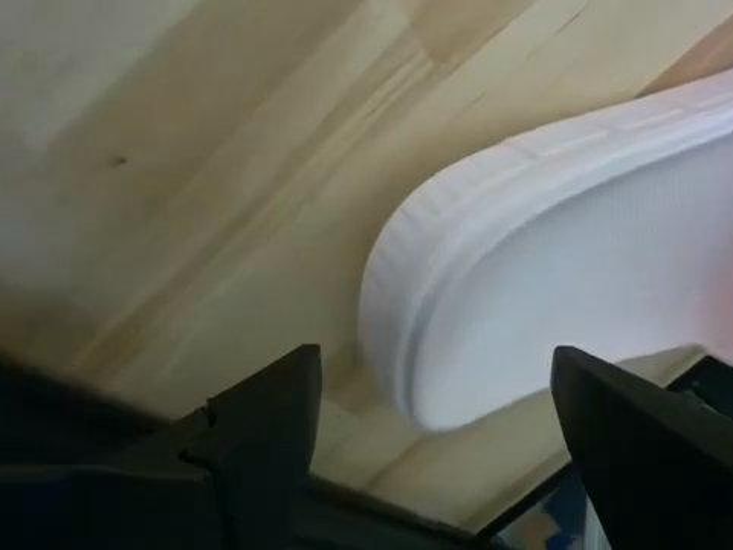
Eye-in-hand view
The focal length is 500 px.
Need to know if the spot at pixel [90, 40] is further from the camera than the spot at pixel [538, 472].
no
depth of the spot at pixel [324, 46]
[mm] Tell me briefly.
110 mm or so.
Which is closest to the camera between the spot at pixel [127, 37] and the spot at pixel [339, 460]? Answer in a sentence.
That's the spot at pixel [127, 37].
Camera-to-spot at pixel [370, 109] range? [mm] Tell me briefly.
Approximately 122 mm.
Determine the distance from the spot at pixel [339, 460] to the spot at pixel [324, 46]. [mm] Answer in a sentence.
That's roughly 162 mm.
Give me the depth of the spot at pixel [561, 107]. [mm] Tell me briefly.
Somewhere near 141 mm.
